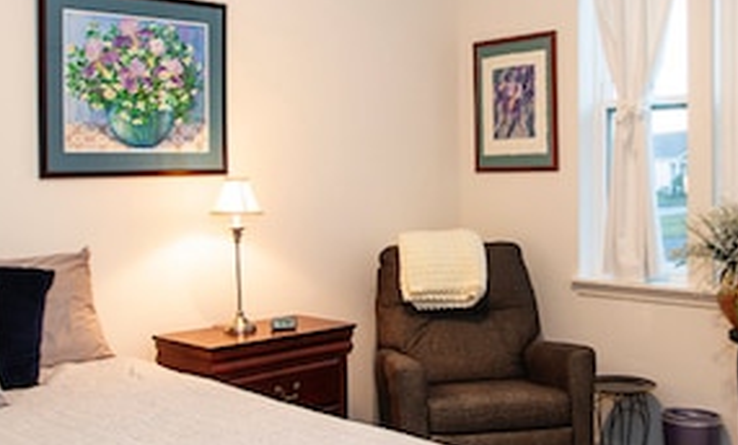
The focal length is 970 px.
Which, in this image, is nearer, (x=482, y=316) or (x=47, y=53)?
(x=47, y=53)

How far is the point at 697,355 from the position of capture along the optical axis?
13.7 ft

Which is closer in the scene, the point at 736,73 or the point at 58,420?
the point at 58,420

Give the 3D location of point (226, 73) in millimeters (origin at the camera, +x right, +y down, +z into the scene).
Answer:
(-593, -621, 4012)

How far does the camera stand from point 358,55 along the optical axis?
454cm

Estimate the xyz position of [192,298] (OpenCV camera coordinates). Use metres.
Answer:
(-0.71, 0.31, 3.94)

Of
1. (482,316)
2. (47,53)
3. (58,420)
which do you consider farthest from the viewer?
(482,316)

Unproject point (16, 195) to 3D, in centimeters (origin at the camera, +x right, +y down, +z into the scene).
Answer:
(-124, -10, 341)

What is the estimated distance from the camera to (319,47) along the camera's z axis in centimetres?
438

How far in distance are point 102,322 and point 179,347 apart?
1.07 feet

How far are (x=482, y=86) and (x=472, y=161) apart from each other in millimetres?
390

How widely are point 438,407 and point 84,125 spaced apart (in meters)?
1.72

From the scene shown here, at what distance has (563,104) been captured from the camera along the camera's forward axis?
15.0 feet

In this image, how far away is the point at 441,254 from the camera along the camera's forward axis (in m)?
4.28

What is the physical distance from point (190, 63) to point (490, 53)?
1669mm

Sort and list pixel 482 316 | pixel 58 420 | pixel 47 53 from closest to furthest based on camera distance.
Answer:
pixel 58 420, pixel 47 53, pixel 482 316

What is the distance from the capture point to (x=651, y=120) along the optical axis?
4.32 meters

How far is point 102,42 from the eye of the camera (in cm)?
358

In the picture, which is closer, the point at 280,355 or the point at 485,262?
the point at 280,355

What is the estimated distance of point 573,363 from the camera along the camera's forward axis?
3.92m

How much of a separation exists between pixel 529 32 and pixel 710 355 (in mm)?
1712

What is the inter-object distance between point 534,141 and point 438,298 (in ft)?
3.23

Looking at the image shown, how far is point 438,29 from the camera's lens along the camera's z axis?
4918 millimetres
